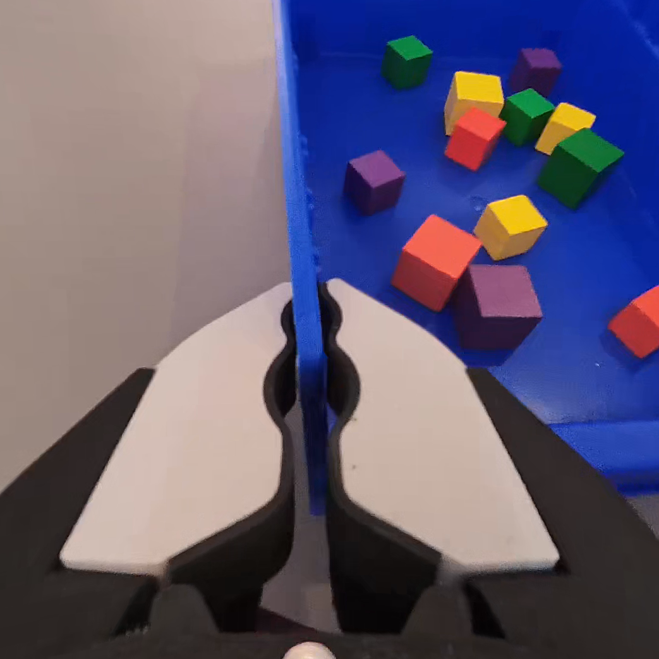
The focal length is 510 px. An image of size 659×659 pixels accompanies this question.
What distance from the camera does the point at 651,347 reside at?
21.7cm

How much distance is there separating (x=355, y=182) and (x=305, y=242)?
13.9 centimetres

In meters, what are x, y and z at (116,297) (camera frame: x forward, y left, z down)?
(0.215, 0.091, -0.014)

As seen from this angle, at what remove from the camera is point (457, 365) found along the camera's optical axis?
9.6 centimetres

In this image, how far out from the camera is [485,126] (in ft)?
0.864

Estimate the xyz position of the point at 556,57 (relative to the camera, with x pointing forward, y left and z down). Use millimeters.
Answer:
(304, -135, -162)

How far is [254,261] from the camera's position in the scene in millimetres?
232

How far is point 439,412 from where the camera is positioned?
8.6 cm

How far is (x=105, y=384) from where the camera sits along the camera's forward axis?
194 millimetres

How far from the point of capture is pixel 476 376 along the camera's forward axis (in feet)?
0.307

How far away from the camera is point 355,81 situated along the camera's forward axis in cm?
30.8

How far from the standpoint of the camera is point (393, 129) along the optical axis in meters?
0.288

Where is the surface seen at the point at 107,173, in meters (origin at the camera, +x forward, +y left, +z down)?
(0.251, 0.111, -0.079)
